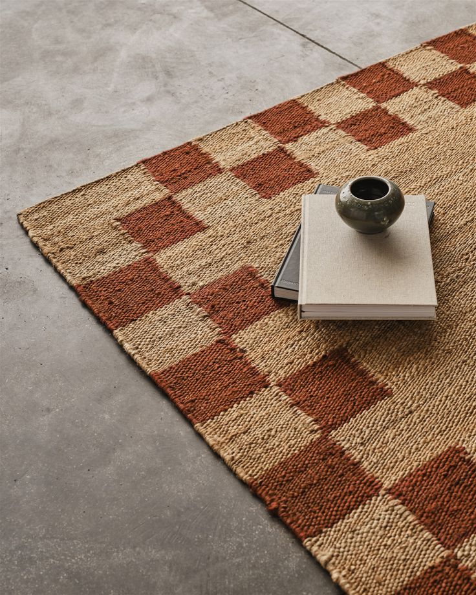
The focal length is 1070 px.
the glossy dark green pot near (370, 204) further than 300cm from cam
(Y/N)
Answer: N.
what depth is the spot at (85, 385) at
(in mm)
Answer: About 1661mm.
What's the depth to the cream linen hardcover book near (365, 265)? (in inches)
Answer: 65.8in, roughly.
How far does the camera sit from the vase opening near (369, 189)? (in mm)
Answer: The vase opening near (369, 189) sits about 1686mm away.
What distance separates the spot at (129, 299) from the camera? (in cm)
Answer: 177.1cm or so.
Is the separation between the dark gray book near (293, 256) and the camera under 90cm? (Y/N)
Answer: N.
